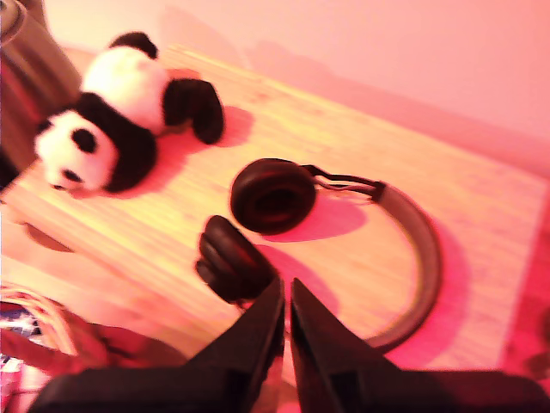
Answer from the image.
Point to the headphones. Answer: (284, 207)
